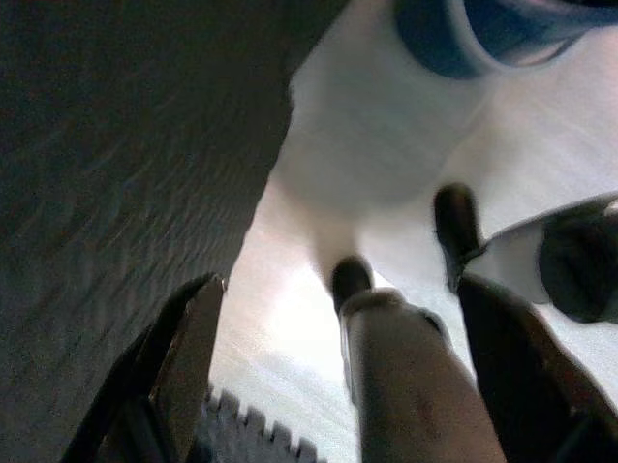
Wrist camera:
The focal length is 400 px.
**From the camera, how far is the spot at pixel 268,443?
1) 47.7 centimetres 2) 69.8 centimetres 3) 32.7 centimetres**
2)

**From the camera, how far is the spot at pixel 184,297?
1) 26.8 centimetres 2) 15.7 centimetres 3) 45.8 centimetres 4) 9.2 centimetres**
4)

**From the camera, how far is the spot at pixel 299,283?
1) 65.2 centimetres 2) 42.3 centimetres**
1)

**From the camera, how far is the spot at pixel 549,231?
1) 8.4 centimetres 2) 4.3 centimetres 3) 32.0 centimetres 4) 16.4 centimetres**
3)

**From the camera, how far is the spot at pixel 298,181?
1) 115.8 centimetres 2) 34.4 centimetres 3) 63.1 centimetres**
3)

